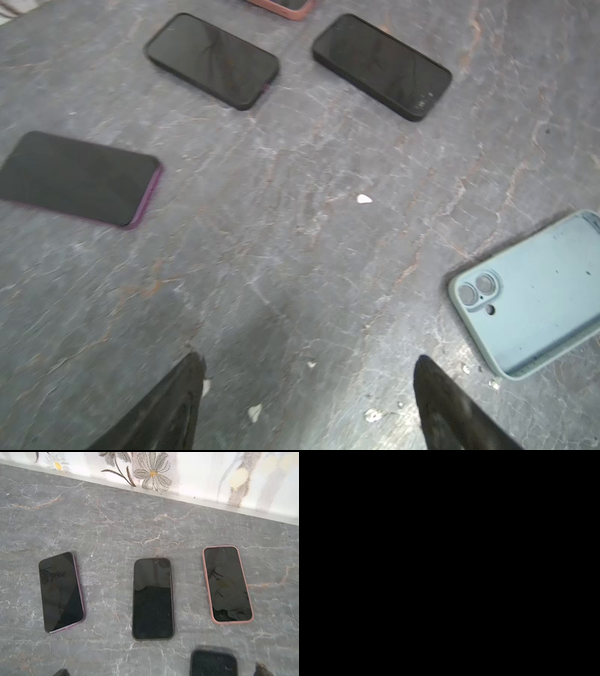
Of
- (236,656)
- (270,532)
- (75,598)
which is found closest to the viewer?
(236,656)

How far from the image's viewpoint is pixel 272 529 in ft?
1.318

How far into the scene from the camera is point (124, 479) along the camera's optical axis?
517 millimetres

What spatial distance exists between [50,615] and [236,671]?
32.8 centimetres

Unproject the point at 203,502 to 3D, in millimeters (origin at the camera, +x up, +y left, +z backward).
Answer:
(147, -140, -471)

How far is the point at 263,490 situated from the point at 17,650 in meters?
0.581

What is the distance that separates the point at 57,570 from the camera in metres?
0.378

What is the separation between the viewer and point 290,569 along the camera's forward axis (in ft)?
1.156

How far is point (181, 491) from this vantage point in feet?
1.601

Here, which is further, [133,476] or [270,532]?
[133,476]

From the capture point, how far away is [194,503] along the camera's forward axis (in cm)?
45.1

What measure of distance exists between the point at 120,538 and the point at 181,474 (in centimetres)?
21.2

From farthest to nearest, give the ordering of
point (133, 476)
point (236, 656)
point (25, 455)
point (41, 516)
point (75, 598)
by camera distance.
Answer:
point (25, 455) > point (133, 476) > point (41, 516) > point (75, 598) > point (236, 656)

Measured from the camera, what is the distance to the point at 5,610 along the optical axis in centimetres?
35.6

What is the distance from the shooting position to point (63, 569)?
377 millimetres

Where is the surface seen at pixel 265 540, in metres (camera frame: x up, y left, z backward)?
(0.046, -0.255, -0.389)

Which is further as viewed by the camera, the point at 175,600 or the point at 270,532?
the point at 270,532

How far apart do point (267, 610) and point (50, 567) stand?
1.400 ft

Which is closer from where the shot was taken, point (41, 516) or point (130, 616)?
point (130, 616)

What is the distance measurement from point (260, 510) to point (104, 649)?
0.465 m

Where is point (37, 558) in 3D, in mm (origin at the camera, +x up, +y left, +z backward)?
(9, 235, -406)

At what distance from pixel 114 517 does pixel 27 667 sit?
322mm

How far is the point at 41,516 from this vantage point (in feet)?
1.517
